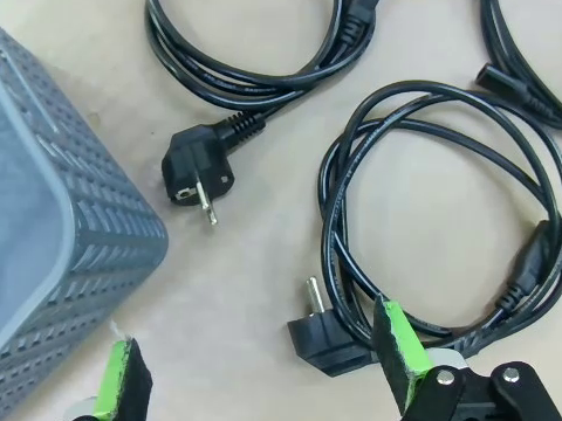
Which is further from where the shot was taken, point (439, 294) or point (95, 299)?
point (439, 294)

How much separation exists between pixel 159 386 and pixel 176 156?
13.9 cm

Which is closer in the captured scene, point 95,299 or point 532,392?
point 532,392

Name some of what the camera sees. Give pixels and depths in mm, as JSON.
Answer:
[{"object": "chunky plug", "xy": [196, 174], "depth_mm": 216}]

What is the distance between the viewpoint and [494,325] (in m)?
0.216

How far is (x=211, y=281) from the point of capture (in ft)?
0.790

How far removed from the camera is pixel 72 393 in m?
0.238

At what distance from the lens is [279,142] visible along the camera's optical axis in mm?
246

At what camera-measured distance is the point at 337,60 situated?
0.766ft

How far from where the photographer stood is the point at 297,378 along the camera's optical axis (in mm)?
233

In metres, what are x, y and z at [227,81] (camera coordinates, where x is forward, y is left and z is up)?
(0.237, 0.030, 0.075)

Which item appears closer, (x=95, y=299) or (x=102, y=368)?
(x=95, y=299)

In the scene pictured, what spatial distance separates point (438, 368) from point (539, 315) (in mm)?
159

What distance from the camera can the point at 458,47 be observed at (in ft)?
0.804

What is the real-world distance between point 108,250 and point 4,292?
0.154 m

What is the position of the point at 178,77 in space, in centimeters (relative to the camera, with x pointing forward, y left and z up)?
(23.1, 5.8, 7.6)

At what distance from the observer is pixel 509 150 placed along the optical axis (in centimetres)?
23.8

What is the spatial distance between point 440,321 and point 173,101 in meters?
0.208
